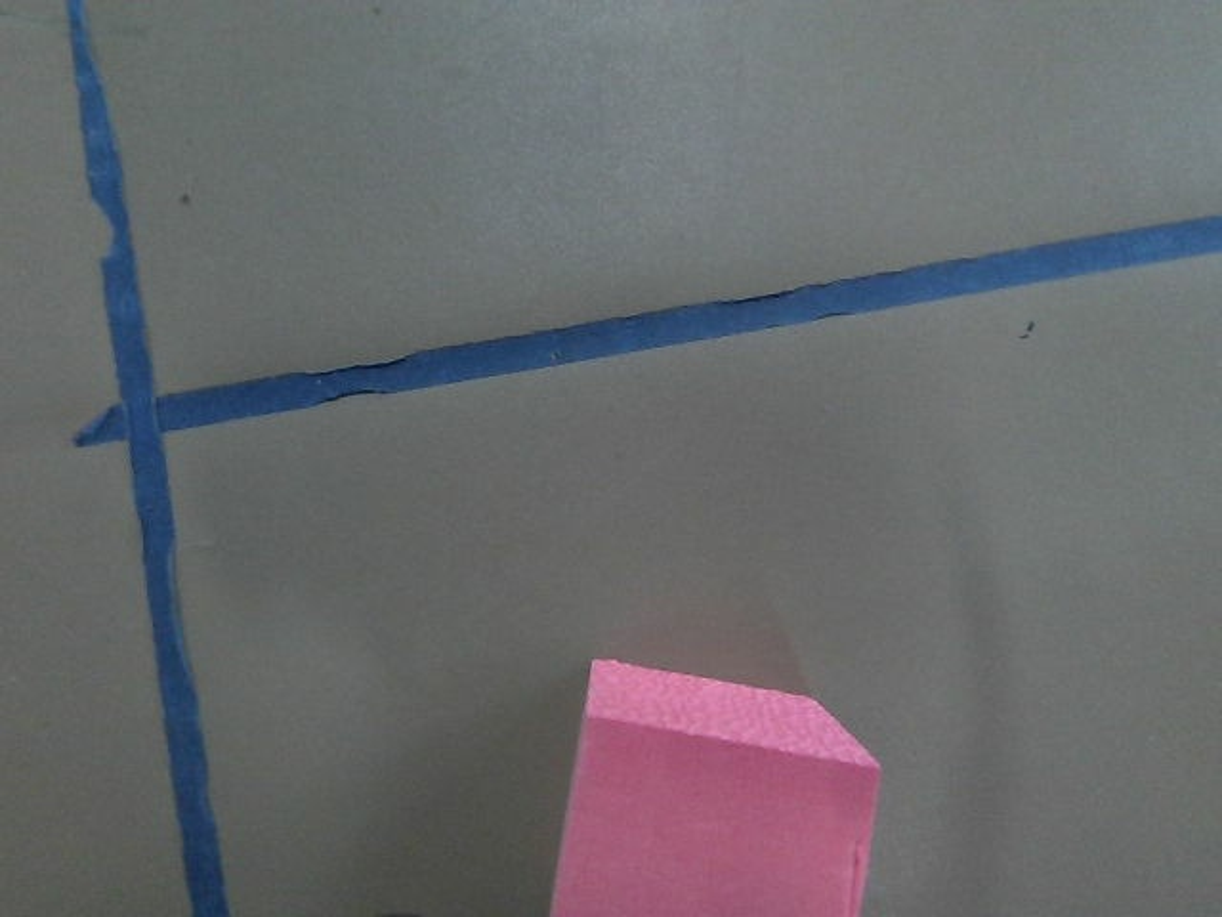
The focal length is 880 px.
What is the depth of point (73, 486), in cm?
23.9
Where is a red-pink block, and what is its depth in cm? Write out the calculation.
Location: (722, 797)
Edges: (571, 786), (869, 836)
Apparent size = √((869 - 571)² + (836 - 786)²) = 302 px
Real size ≈ 6.0 cm
Depth = focal length · real size / apparent size = 880 · 6.0 / 302 = 17.5 cm
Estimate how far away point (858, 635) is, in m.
0.238
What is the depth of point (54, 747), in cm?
23.6
